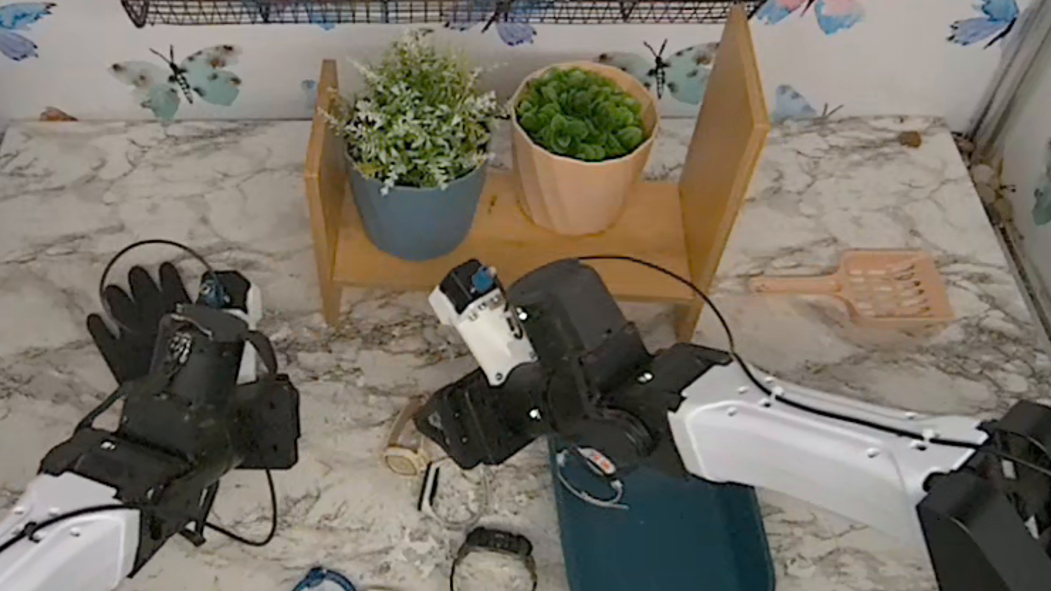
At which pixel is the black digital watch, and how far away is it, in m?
(499, 537), 0.874 m
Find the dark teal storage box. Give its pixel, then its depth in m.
(703, 570), 0.897 m
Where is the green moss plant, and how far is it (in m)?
(577, 112), 0.981 m
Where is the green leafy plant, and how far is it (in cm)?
(414, 121), 90.6 cm
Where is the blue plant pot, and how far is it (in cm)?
(423, 223), 104.4 cm
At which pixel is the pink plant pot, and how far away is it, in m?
(583, 132), 0.977 m
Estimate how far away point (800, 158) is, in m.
1.22
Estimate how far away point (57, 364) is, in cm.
104.3
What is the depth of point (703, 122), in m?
1.02
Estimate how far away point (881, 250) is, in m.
1.13
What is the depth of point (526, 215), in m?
1.05
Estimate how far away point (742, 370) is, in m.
0.66
